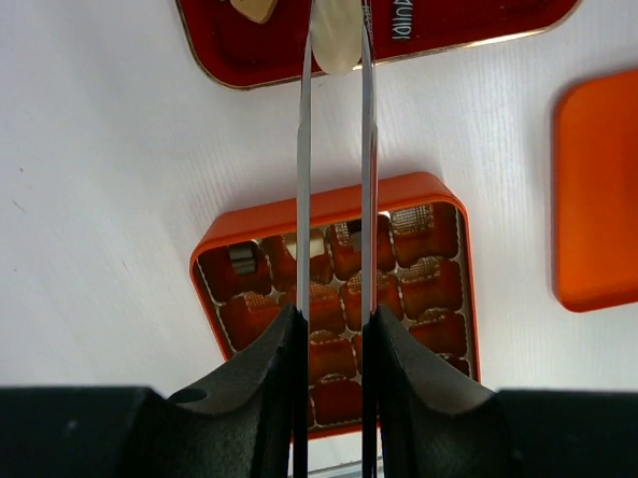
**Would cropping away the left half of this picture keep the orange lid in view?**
Yes

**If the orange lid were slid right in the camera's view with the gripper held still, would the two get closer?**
No

